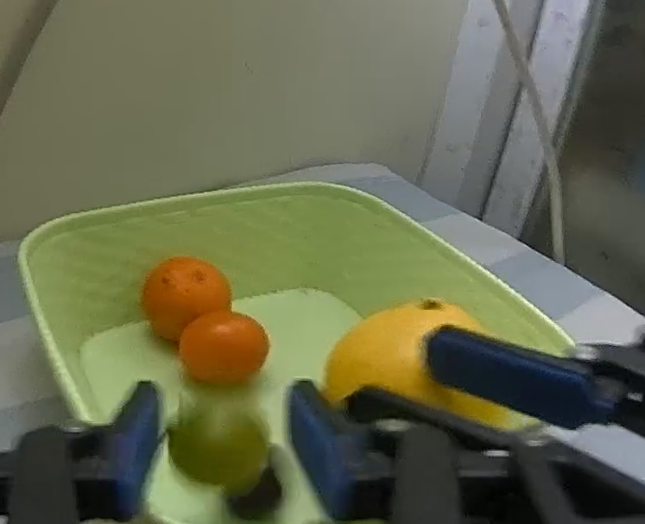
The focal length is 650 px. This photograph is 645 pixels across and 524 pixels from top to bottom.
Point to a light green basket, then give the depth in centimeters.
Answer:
(391, 215), 30.9 centimeters

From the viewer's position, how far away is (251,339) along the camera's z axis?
0.246m

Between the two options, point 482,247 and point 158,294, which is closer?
point 158,294

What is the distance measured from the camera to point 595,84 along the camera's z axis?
1.636ft

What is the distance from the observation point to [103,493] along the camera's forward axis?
102mm

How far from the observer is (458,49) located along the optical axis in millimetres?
527

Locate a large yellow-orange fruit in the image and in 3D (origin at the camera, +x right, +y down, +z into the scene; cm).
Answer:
(391, 358), at (2.3, 3.1, 20.5)

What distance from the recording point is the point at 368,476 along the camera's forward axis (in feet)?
0.358

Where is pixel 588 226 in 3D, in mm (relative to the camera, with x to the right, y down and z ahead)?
(242, -30, 549)

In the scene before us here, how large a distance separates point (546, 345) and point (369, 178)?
268mm

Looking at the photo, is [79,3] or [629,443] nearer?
[629,443]

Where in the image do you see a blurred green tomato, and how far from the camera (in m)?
(219,434), 0.156 m

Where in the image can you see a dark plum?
(258, 505)

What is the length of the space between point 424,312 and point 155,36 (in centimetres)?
23.1

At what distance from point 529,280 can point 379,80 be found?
0.651ft

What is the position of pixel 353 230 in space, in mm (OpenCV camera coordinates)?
(16, -15, 322)

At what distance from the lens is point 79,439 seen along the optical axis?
0.355 ft

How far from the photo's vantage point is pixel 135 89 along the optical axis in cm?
35.1

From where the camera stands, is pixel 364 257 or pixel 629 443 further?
pixel 364 257

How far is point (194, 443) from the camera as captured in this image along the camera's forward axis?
0.514 ft

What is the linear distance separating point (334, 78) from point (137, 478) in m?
0.385
